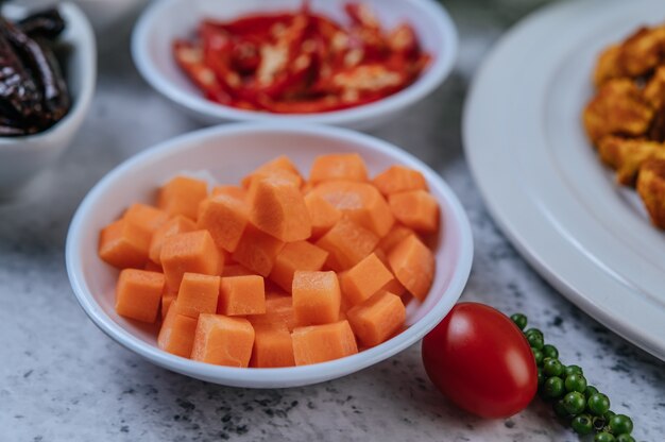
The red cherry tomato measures 0.026 metres across.
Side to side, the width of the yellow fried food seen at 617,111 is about 0.021 metres.
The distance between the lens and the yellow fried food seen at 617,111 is 0.418 metres.
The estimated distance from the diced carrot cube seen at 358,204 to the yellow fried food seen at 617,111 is 0.111 metres.
